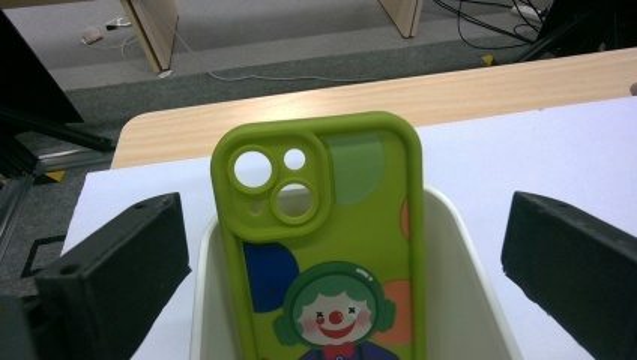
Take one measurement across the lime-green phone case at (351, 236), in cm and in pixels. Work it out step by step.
Real span ≈ 7.6 cm
Endpoints: (222, 240), (422, 235)
Span in the image = √((422 − 222)² + (240 − 235)²) = 200 px
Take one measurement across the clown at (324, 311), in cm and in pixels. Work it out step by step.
Real span ≈ 4.5 cm
Endpoints: (284, 311), (394, 311)
Span in the image = 394 − 284 = 110 px
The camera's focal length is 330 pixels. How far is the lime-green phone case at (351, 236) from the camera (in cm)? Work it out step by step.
Depth = focal length × real span ÷ span in the image = 330 × 7.6 ÷ 200 = 12.5 cm
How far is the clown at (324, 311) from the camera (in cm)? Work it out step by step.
Depth = focal length × real span ÷ span in the image = 330 × 4.5 ÷ 110 = 13.5 cm
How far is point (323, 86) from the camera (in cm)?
141.9
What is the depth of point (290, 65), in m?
1.538
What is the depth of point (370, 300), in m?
0.132
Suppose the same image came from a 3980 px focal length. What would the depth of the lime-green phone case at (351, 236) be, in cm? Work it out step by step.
Depth = focal length × real span ÷ span in the image = 3980 × 7.6 ÷ 200 = 151.2 cm
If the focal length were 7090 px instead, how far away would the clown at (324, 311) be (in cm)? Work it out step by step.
Depth = focal length × real span ÷ span in the image = 7090 × 4.5 ÷ 110 = 290.0 cm
